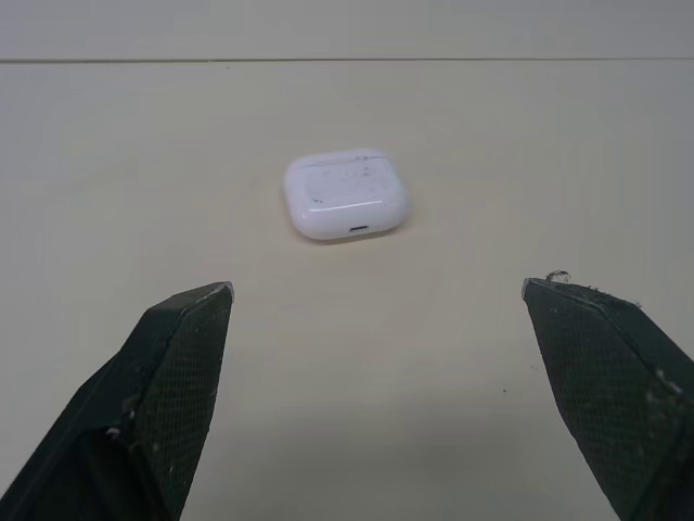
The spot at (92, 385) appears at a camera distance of 61 millimeters.
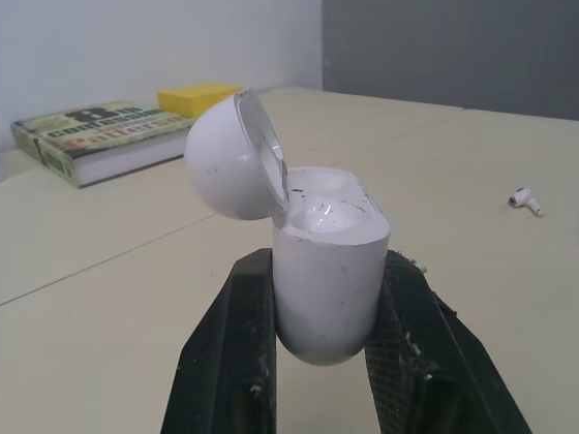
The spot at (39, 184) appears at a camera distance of 421 millimeters.
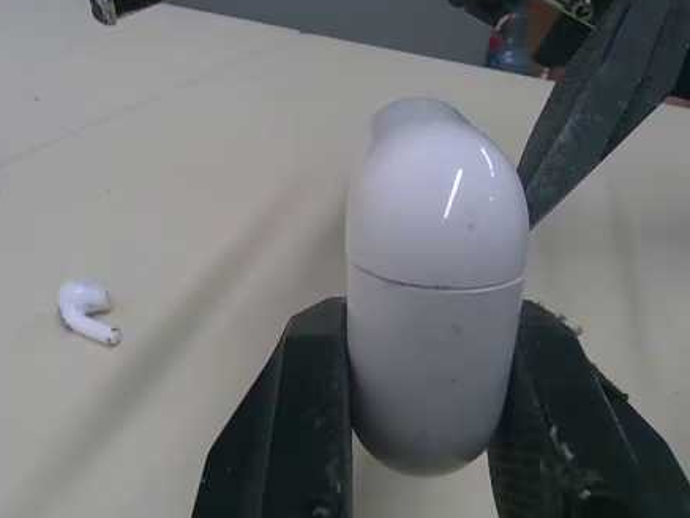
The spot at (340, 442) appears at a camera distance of 62 millimeters.
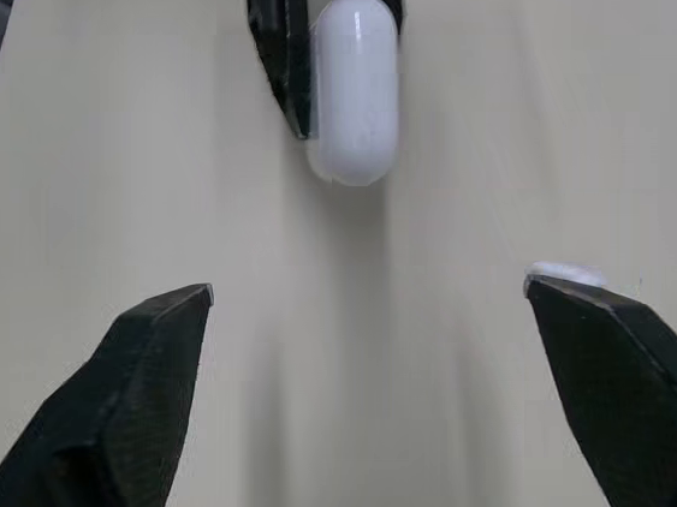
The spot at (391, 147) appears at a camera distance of 127 millimeters.
